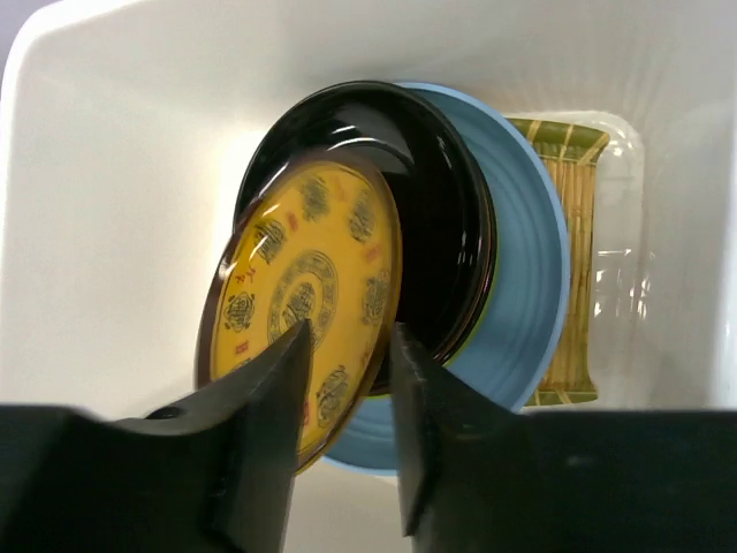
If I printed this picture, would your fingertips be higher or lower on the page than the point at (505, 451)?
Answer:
In the picture, the fingertips appear higher than the point at (505, 451).
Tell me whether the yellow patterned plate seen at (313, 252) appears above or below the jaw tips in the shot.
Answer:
In the shot, the yellow patterned plate seen at (313, 252) is above the jaw tips.
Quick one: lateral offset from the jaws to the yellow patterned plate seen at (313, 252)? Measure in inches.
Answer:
Roughly 0.7 in left for the yellow patterned plate seen at (313, 252).
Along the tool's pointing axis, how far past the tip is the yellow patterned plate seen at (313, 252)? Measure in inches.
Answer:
I'd say 2.3 in.
